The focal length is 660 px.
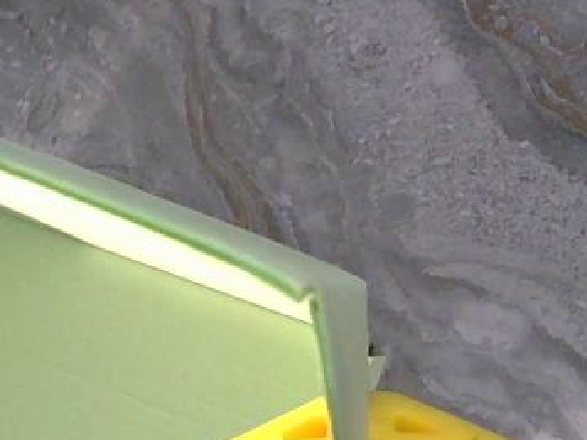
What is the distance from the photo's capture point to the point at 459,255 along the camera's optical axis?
0.731 feet

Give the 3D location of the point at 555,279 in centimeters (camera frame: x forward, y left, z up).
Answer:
(21.5, -8.8, -2.0)

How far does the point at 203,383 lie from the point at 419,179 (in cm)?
10.1

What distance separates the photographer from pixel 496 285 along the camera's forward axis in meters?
0.219

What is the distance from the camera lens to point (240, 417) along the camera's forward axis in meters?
0.220

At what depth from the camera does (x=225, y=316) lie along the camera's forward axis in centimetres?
22.5

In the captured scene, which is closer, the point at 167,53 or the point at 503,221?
the point at 503,221

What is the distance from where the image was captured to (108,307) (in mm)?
232

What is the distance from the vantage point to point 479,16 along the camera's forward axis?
24.0cm

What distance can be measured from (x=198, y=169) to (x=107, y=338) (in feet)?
0.218

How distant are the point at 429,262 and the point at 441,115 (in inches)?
2.12

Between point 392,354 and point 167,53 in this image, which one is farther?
point 167,53

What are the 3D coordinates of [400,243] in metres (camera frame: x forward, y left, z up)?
(0.227, -0.037, -0.008)

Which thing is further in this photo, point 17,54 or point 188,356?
point 17,54

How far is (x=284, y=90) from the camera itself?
0.247 m

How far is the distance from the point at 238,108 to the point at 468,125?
0.280 ft

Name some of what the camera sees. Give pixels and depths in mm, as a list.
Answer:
- paper box (98, 368): 230 mm

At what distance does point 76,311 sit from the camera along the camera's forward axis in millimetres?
233
